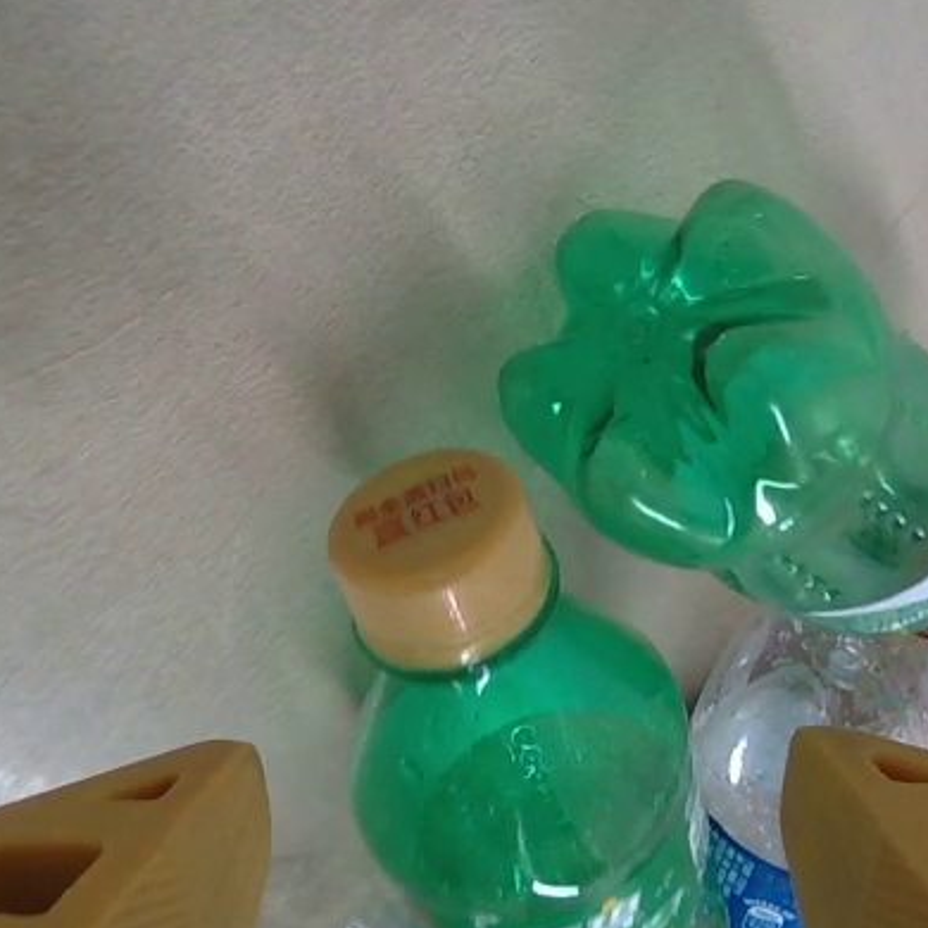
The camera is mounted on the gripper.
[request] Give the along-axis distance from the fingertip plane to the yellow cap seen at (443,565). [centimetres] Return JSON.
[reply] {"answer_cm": 3.5}
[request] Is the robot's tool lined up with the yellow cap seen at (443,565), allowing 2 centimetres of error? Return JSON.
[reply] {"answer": true}
